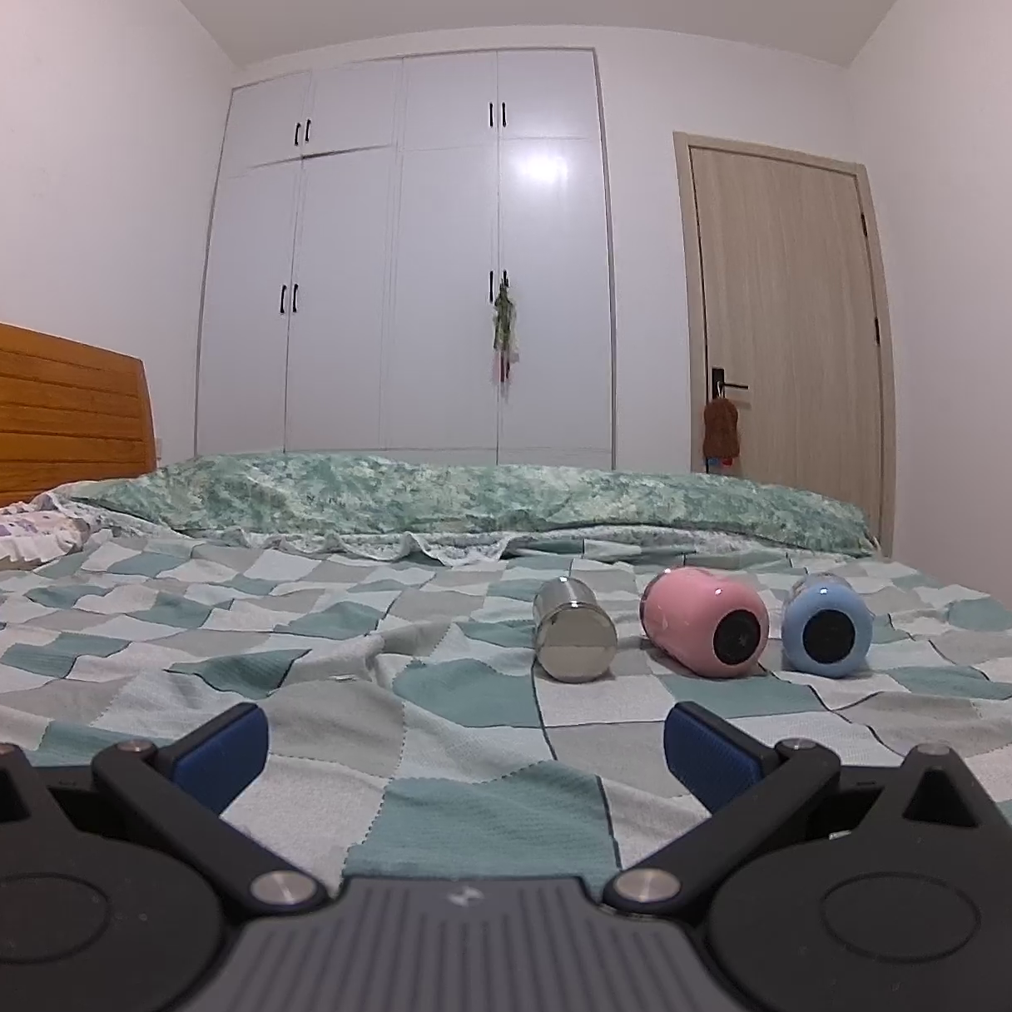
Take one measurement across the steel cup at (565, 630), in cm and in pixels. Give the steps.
Real size: about 6.5 cm
Edge pixels: (534, 630), (616, 630)
Size in the image = 616 - 534 = 82 px
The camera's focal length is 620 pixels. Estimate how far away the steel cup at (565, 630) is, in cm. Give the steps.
Distance = focal length * real size / size in the image = 620 * 6.5 / 82 = 49.1 cm
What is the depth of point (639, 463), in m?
2.323
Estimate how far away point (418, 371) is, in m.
2.382
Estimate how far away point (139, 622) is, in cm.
61.9
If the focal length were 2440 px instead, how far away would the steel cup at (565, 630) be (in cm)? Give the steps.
Distance = focal length * real size / size in the image = 2440 * 6.5 / 82 = 193.4 cm
